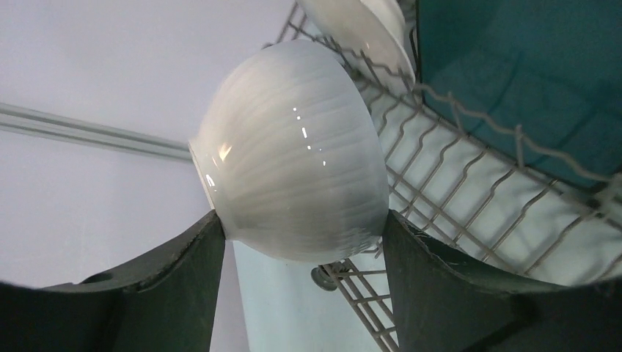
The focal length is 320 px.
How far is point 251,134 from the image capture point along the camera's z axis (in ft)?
0.388

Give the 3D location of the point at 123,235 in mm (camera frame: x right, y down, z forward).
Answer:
(-319, 98, 526)

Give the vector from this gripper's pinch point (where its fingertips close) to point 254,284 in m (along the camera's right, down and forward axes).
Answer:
(-0.097, 0.164, 0.380)

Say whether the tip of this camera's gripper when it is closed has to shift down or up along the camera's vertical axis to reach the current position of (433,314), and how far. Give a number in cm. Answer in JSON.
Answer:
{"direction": "down", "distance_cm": 1.8}

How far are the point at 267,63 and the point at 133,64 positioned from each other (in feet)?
1.573

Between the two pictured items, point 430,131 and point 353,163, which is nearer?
point 353,163

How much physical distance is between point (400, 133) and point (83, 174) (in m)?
0.530

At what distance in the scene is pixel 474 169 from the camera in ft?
0.951

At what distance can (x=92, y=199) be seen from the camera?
0.526 metres

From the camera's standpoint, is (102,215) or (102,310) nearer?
(102,310)

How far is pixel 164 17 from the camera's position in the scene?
45.3 centimetres

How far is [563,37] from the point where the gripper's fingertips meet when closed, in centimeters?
18.3

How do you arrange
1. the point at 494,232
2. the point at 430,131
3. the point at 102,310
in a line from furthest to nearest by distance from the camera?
the point at 430,131 → the point at 494,232 → the point at 102,310

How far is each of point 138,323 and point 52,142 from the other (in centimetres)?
63.6

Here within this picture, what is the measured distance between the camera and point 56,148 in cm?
53.4

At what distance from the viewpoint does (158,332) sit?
0.224 feet

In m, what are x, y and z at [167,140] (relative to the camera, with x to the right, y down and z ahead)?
(-0.306, -0.076, 0.659)

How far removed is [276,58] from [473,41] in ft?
0.618

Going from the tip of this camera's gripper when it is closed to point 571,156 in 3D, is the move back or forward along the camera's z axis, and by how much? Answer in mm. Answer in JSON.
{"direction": "forward", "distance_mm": 60}

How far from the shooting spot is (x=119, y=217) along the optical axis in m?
0.537

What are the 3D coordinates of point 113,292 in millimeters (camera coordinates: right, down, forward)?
(-34, 20, 54)

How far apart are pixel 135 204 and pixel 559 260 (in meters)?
0.607

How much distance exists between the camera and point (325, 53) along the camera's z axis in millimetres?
130

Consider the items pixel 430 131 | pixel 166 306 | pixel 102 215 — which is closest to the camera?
pixel 166 306

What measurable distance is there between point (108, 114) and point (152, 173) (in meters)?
0.132

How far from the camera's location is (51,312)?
0.045m

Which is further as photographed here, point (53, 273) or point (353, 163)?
point (53, 273)
